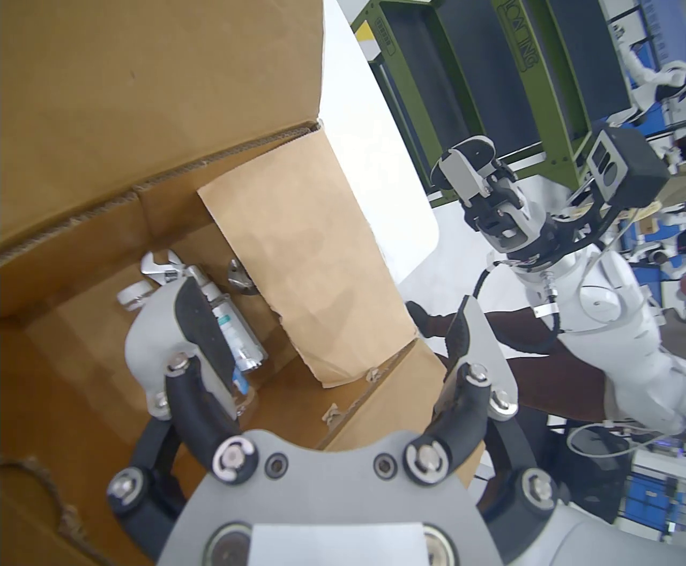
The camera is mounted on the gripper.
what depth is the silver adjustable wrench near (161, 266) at Close to 26.5 cm.
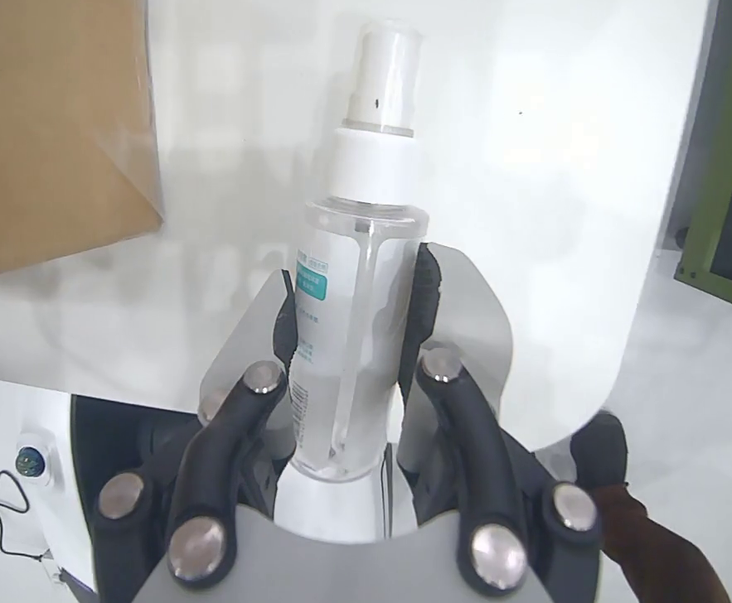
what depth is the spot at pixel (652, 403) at Close to 82.0 cm.
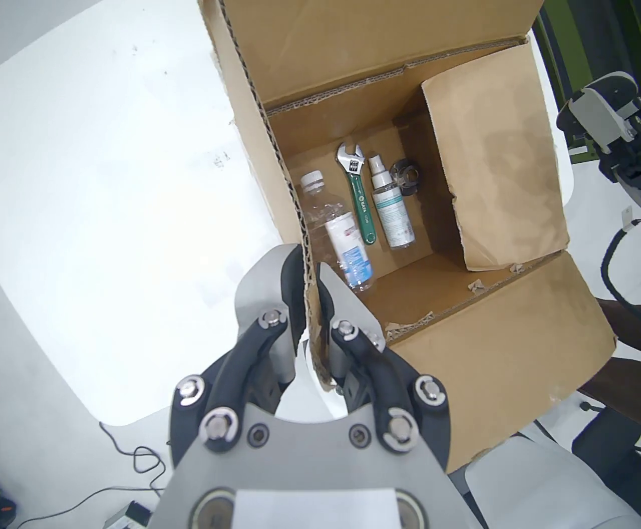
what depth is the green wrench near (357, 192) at Close to 33.4 cm.
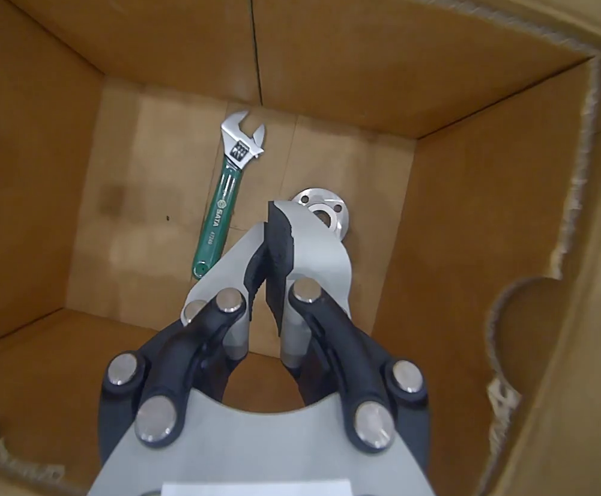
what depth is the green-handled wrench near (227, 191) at Close to 24.5 cm.
